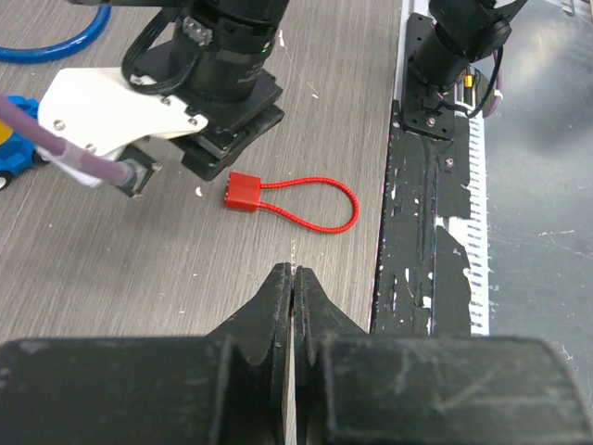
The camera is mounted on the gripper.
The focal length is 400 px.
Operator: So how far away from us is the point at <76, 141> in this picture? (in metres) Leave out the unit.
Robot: 0.199
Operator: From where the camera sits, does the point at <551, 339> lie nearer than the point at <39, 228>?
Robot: No.
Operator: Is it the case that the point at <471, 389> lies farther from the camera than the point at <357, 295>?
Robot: No.
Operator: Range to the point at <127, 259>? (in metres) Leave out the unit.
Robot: 0.354
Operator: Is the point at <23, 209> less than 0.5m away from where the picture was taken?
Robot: Yes.
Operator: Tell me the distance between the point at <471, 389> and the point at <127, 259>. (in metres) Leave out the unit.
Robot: 0.362
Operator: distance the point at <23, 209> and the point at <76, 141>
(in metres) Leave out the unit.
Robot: 0.199
